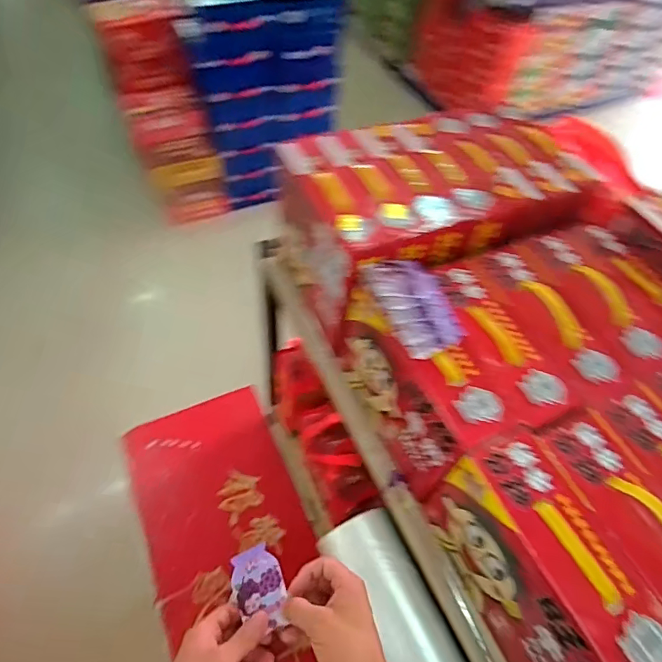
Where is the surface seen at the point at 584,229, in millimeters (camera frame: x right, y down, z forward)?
(426, -170, 783)

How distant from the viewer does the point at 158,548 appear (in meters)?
1.403

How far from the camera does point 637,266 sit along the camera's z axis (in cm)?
74.1

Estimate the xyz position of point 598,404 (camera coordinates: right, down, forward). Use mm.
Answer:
(332, 92, 579)

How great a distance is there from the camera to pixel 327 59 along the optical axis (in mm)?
1838

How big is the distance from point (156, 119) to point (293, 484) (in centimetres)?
155.4

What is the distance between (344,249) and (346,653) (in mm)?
480

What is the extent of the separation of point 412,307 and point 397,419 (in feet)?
0.557

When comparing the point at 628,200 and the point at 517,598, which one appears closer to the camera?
the point at 517,598

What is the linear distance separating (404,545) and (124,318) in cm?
196.0

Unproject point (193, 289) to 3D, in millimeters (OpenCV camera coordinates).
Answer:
(-657, -200, 2233)

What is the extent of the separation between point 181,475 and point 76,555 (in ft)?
1.145

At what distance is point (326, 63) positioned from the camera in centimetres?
184.6

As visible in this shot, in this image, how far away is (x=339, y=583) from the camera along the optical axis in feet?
1.514

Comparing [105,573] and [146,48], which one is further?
[146,48]

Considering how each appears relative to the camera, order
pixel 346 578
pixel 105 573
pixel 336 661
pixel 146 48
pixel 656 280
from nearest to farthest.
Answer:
pixel 336 661 → pixel 346 578 → pixel 656 280 → pixel 105 573 → pixel 146 48

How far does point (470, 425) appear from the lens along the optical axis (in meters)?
0.570

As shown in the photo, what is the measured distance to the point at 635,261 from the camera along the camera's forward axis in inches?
29.32

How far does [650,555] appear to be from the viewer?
0.487 m

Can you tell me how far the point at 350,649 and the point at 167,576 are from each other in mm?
1148

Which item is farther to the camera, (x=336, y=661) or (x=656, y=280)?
(x=656, y=280)

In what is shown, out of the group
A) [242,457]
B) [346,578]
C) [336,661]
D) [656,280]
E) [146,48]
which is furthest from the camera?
[146,48]

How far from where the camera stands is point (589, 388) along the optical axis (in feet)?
1.945
